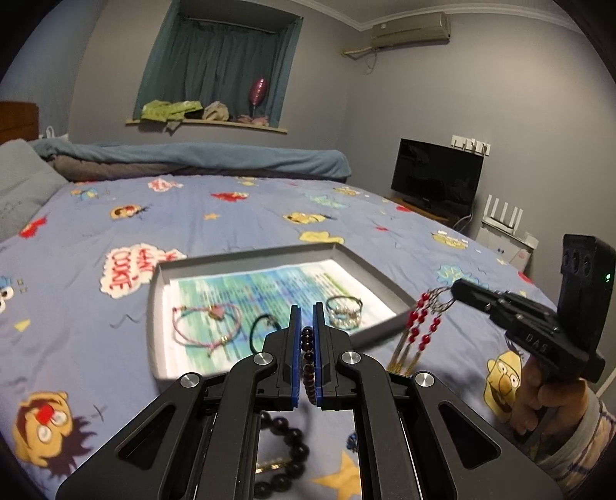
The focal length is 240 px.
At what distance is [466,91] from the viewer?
1212 millimetres

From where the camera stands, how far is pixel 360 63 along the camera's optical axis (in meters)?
2.061

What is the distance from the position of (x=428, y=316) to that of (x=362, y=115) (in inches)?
97.69

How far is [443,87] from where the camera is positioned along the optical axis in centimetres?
137.0

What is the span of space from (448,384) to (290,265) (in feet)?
0.936

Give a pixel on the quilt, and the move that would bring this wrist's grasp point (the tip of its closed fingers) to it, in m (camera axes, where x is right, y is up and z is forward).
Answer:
[231,215], offset (-0.194, 0.134, 0.443)

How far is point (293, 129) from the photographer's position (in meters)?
2.250

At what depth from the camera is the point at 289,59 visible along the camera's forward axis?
1.836 metres

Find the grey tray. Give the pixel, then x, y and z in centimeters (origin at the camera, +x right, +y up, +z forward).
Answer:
(154, 307), at (-16.8, -5.8, 21.6)

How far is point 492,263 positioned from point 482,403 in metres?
0.553

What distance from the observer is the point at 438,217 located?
1.410 metres

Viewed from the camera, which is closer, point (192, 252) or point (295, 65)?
point (192, 252)

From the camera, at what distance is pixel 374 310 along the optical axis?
0.304 meters

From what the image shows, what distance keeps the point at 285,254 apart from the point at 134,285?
0.767ft

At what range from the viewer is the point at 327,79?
211.3 centimetres

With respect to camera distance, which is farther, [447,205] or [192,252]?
[447,205]

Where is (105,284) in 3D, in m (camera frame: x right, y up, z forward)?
(-0.284, -0.042, 0.240)

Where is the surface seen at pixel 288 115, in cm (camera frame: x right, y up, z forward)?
(-20.8, 143.6, 214.4)

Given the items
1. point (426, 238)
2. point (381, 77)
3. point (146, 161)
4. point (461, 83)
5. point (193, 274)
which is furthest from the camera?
point (381, 77)
